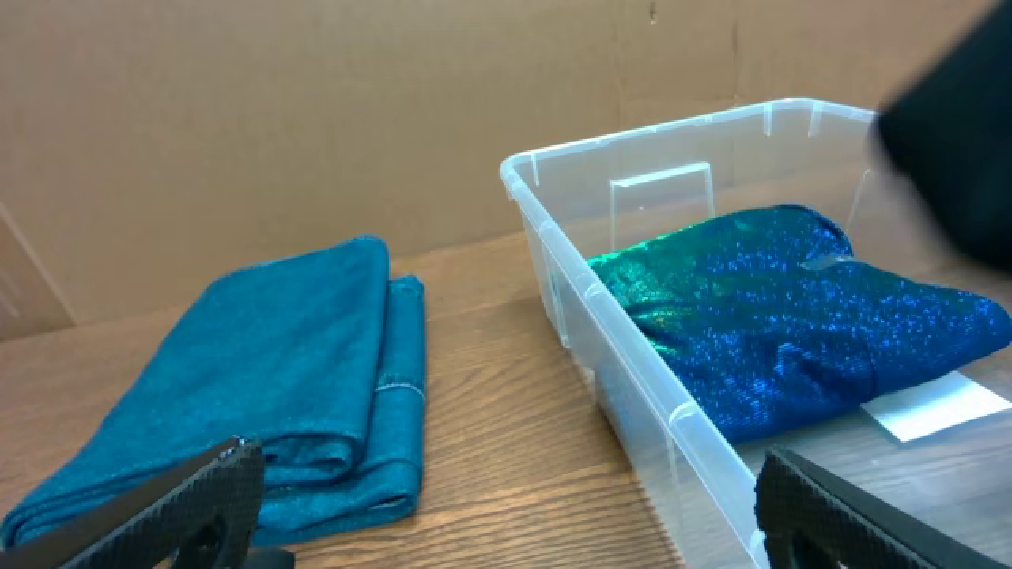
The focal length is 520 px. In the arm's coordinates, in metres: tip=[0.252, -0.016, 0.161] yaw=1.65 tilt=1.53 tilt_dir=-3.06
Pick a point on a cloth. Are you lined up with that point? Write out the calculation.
Cloth: at (791, 308)
Where the gripper would land, going straight down: below the picture
Offset right in the picture ≈ 0.158 m
Offset up in the picture ≈ 0.199 m
Picture right, in the arm's axes = (cos(yaw), sin(yaw)) = (cos(1.65), sin(1.65)) = (-0.079, 0.997)
Picture up, in the arm's axes = (-sin(yaw), cos(yaw)) = (-0.997, -0.079)
Move = offset right × picture right + offset up × picture up = 0.158 × (-0.079, 0.997) + 0.199 × (-0.997, -0.079) = (-0.211, 0.142) m
Target = tip + move = (0.252, -0.016) + (-0.211, 0.142) = (0.041, 0.126) m
Distance to move = √((-0.211)² + 0.142²) = 0.254 m
Lined up (within 0.02 m)? 0.254 ≥ 0.02, so no
